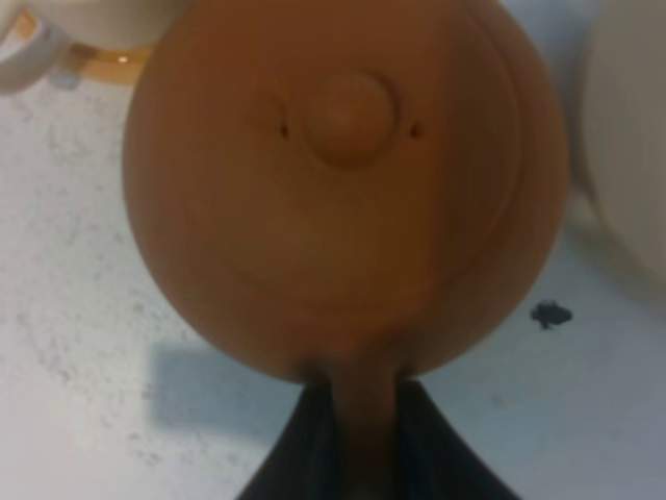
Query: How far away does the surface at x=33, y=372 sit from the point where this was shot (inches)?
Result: 6.4 in.
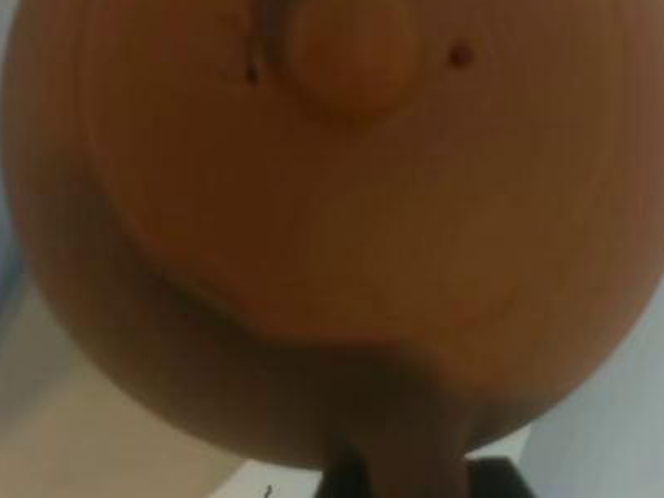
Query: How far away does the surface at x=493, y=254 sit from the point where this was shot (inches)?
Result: 5.0 in.
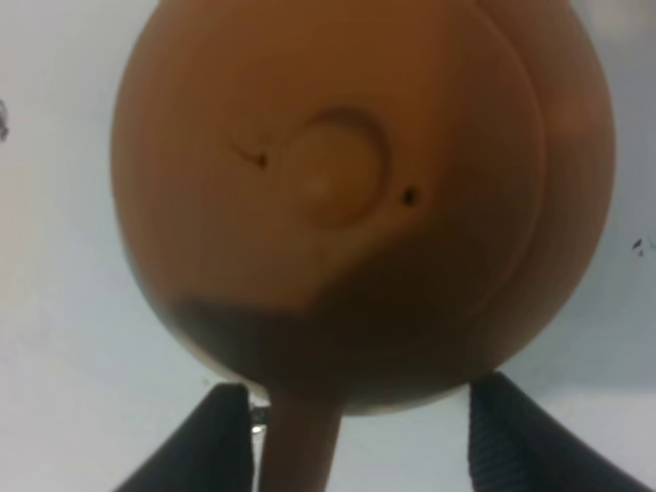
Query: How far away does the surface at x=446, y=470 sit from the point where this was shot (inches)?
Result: 6.3 in.
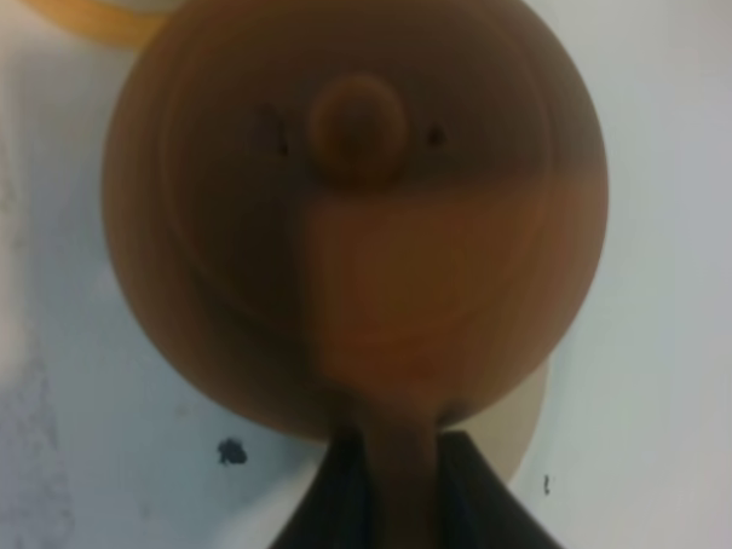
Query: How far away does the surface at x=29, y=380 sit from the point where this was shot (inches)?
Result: 6.7 in.
